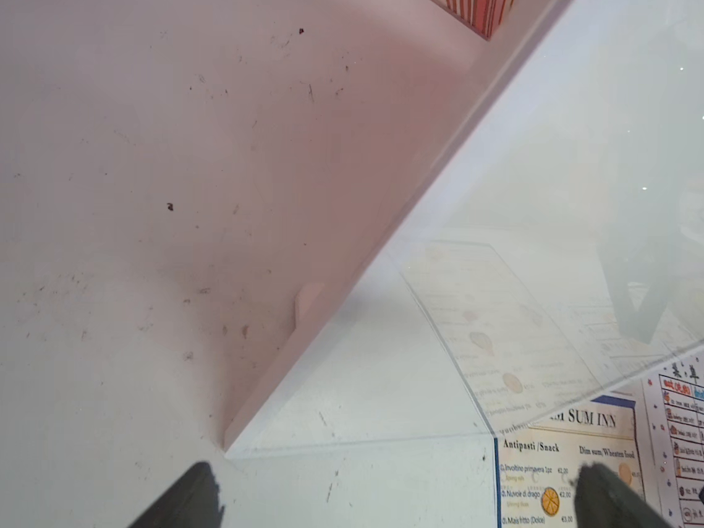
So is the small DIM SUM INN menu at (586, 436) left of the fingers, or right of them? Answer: Right.
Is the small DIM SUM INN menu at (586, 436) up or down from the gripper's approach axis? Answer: Down.
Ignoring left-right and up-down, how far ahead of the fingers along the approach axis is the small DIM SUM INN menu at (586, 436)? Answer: Approximately 8.6 inches.
